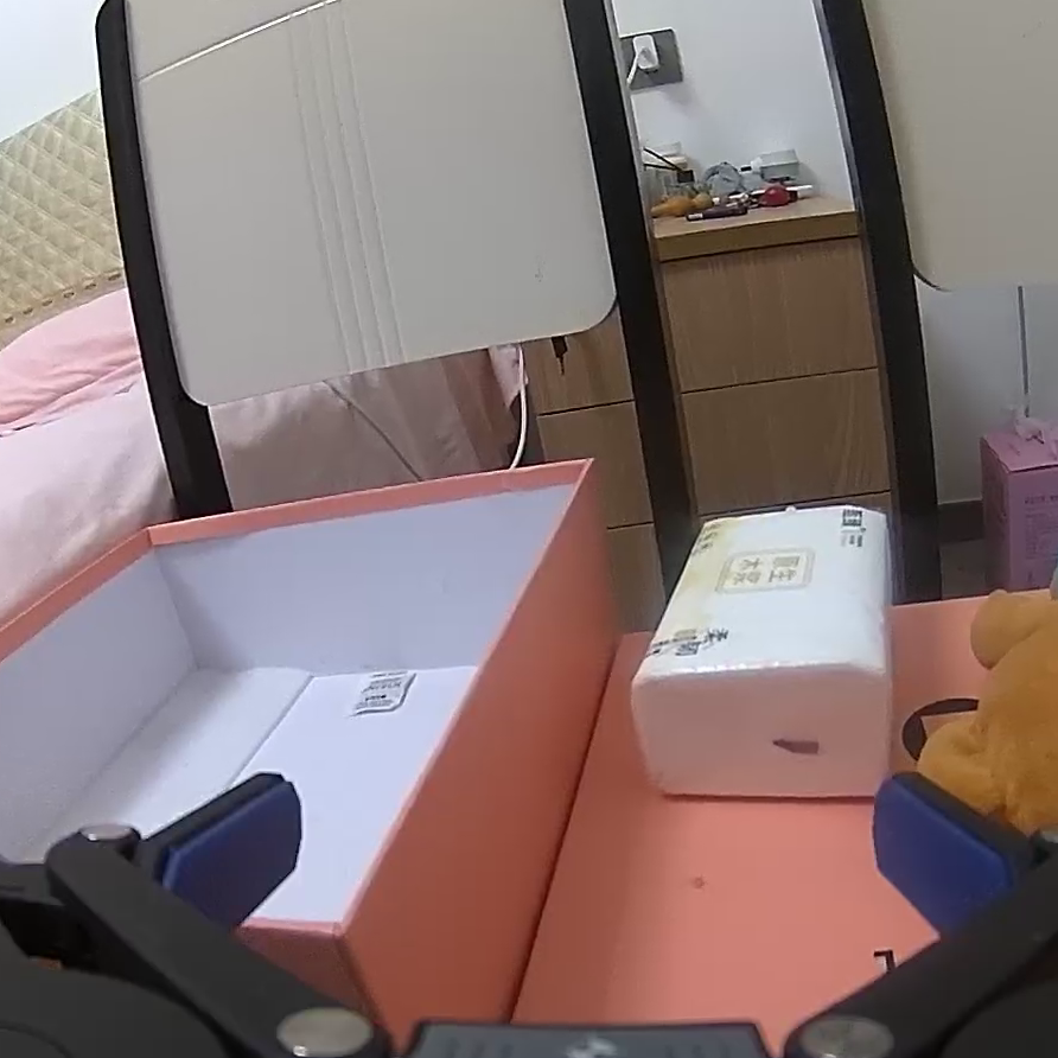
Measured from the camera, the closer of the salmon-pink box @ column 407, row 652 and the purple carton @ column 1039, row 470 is the salmon-pink box.
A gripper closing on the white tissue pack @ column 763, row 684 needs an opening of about 8.2 centimetres.
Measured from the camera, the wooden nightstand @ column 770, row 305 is 88.0 centimetres away.
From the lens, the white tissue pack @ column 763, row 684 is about 28.3 centimetres away.
